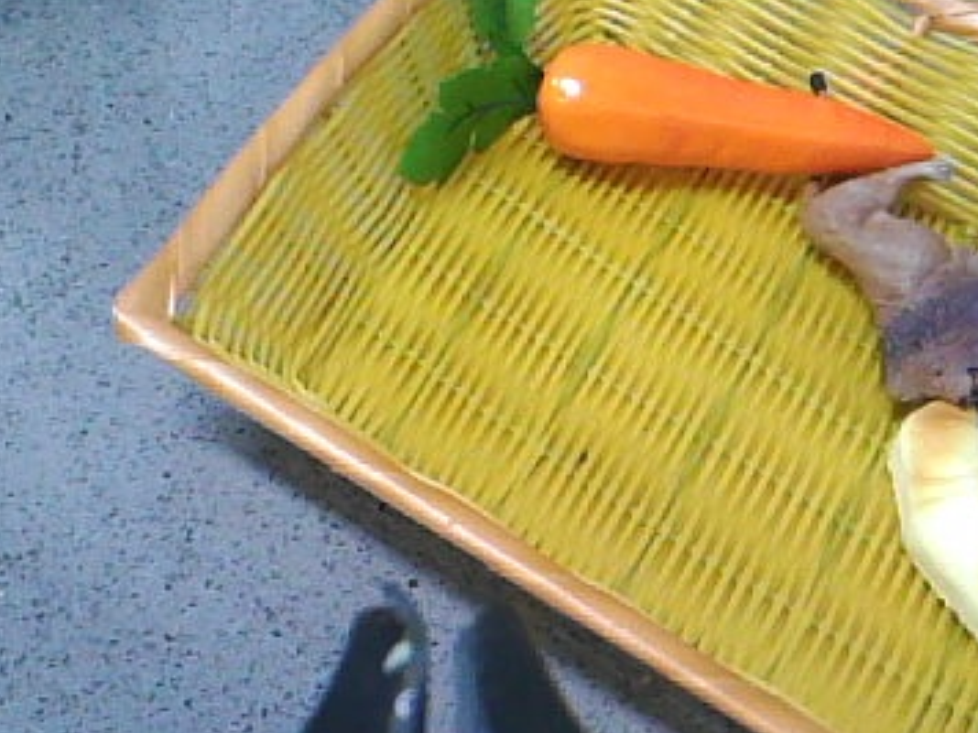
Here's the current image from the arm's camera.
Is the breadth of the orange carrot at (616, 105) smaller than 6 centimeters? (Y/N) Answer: Y
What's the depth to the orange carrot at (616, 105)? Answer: Roughly 46 centimeters from the viewpoint.
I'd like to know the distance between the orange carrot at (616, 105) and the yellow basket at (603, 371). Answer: My estimate is 9 centimeters.
